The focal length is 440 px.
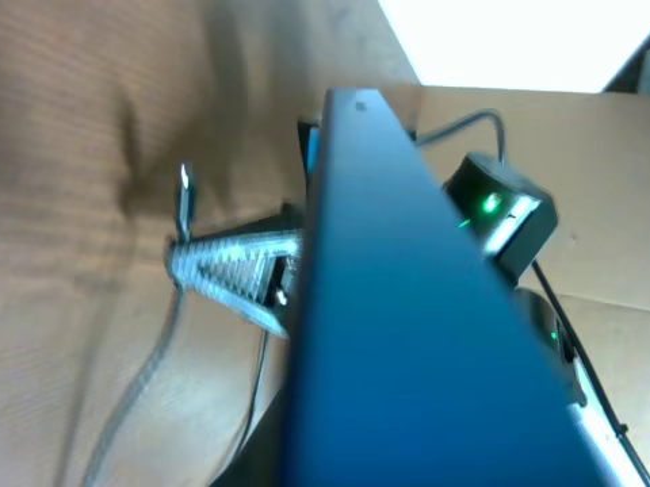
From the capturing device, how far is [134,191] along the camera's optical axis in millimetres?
260

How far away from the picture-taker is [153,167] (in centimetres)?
27.0

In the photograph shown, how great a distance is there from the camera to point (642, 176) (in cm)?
81.7

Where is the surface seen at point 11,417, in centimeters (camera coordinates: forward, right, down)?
(21.2, -15.0, 8.3)

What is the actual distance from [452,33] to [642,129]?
0.438m

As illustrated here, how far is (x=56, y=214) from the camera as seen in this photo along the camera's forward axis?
0.708 feet

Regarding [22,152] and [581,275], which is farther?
[581,275]

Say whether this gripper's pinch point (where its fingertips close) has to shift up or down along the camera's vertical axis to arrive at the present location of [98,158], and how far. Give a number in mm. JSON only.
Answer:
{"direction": "up", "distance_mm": 78}

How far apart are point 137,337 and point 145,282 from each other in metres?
0.036

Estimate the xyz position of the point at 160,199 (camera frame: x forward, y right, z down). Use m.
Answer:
(0.280, -0.103, -0.028)

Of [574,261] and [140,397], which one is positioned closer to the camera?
[140,397]

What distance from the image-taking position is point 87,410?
25.4cm

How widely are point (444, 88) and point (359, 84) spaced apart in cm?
45.9

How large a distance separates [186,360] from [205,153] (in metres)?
0.156

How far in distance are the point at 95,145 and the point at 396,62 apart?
2.081 feet

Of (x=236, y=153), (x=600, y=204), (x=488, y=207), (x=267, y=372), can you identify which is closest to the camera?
(x=488, y=207)

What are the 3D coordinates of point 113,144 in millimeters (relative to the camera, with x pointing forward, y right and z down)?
(239, -114, -53)

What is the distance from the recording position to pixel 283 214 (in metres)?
0.279

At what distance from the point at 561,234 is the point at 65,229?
90.4 centimetres

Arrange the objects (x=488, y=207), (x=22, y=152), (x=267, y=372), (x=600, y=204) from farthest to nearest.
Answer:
1. (x=600, y=204)
2. (x=267, y=372)
3. (x=488, y=207)
4. (x=22, y=152)

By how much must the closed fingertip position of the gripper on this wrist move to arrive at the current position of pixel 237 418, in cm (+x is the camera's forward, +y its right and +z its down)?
(33.4, -8.7, 13.7)

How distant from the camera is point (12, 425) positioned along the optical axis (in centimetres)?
21.4

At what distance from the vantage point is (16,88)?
0.188 metres

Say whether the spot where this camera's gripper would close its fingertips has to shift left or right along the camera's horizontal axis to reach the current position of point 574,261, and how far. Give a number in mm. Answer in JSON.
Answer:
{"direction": "right", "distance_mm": 507}

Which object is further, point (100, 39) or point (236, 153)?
point (236, 153)

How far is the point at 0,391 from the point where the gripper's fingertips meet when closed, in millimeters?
190

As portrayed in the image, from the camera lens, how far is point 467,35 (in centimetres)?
68.9
